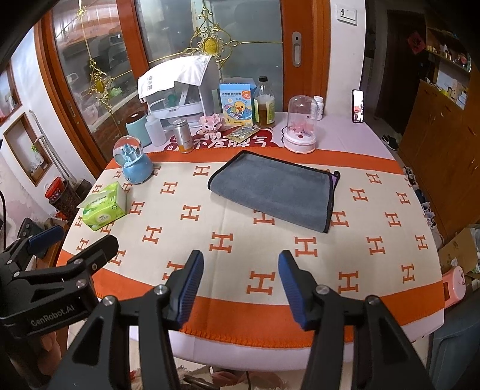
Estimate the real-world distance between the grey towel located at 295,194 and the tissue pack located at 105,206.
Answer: 19.6 inches.
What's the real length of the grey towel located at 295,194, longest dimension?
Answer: 11.8 inches.
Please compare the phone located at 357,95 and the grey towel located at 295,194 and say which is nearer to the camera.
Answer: The grey towel.
